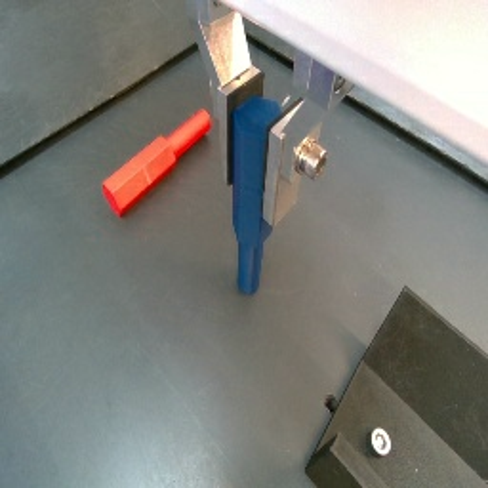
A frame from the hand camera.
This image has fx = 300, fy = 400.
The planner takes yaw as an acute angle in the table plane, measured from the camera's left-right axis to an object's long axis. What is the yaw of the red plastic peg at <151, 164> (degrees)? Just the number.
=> 50
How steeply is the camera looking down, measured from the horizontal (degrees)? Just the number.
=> 53
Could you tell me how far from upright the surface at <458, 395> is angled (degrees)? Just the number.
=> 39
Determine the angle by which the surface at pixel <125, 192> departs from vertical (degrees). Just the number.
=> 26
